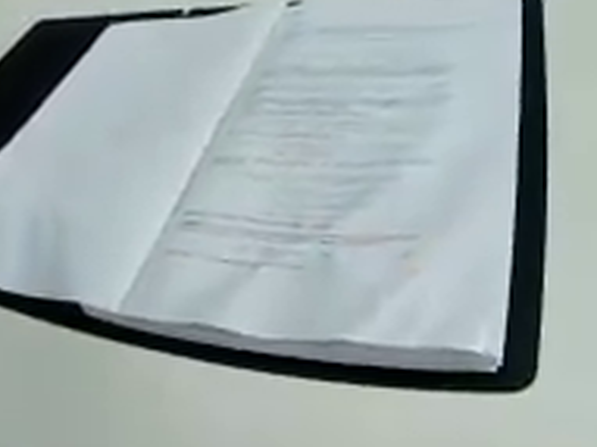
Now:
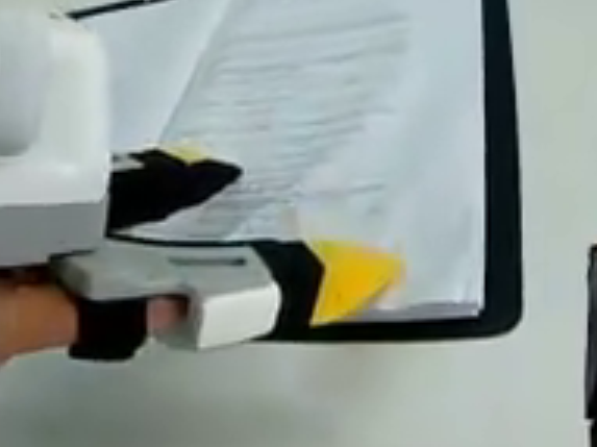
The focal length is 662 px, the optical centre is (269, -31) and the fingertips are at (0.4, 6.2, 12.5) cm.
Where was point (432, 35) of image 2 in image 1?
[472, 89]
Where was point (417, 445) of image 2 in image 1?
out of view
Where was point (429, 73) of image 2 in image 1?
[467, 126]
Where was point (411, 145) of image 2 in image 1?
[445, 198]
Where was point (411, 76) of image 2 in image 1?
[448, 128]
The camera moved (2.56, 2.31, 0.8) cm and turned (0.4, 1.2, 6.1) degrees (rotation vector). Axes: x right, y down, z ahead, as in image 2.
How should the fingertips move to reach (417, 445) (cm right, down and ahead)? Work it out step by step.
In image 1: out of view, so can't triangulate
Depth ≈ 18.2 cm
Right of the camera ≈ 5.1 cm
Down from the camera ≈ 16.5 cm
From the fingertips = (right, down, depth) - fingertips = (5.1, 16.5, 18.2) - (0.4, 6.2, 12.5) = (4.7, 10.3, 5.7) cm
Would the fingertips close on that exact spot? no
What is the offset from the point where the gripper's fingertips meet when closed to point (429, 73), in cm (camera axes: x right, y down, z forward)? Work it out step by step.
In image 1: (467, 126)
Lens distortion: too large to triangulate
Depth ≈ 34.4 cm
Right of the camera ≈ 8.6 cm
Down from the camera ≈ 5.6 cm
From the fingertips = (right, down, depth) - fingertips = (8.6, 5.6, 34.4) - (0.4, 6.2, 12.5) = (8.2, -0.6, 21.9) cm
Would the fingertips close on that exact spot? no
